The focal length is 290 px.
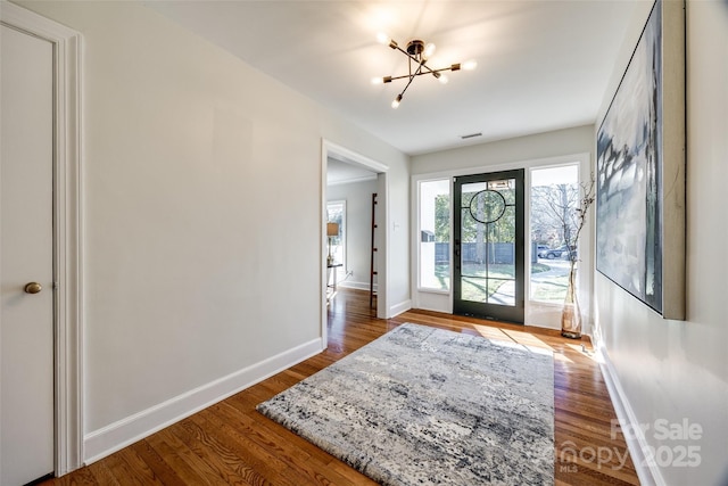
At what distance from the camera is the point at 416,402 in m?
2.12

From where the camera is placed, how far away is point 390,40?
190 cm

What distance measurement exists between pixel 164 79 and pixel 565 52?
9.24 ft

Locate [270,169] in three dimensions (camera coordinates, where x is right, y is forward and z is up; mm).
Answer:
(-808, 2502, 636)

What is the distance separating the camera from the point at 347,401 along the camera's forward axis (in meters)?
2.12

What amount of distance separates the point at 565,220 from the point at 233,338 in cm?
402

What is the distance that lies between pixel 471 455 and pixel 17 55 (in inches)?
118

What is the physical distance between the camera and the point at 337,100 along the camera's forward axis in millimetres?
2932

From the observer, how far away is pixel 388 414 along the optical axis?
1.96 m

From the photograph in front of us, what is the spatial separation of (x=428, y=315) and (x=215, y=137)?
11.8ft

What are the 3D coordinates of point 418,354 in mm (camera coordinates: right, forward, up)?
(547, 2941, -1128)

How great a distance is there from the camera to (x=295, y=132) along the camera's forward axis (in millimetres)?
2719

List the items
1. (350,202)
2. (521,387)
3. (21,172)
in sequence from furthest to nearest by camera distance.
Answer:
(350,202), (521,387), (21,172)

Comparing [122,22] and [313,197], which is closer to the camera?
[122,22]

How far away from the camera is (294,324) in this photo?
2760mm

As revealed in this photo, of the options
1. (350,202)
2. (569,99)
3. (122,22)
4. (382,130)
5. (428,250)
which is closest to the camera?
(122,22)

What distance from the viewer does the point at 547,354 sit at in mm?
2945

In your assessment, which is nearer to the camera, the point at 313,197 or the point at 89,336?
the point at 89,336

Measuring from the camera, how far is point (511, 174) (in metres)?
4.00

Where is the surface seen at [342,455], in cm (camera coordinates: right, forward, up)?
(-12, 161, -118)

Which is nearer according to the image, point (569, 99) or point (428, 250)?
point (569, 99)

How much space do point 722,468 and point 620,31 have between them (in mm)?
2414

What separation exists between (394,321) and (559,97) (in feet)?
10.5
